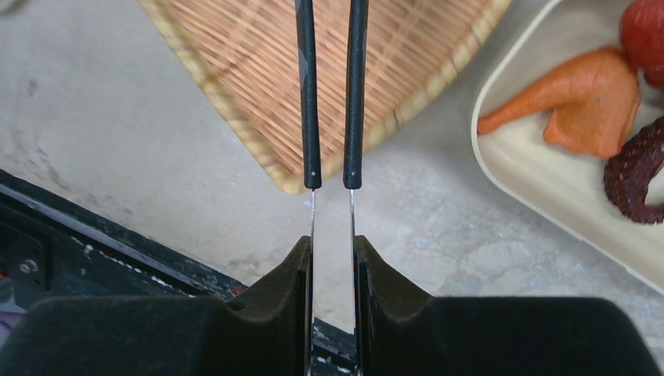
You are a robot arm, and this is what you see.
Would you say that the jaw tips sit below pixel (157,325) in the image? no
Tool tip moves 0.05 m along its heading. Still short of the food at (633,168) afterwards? no
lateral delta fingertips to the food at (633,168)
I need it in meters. right 0.144
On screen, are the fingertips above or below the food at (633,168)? below
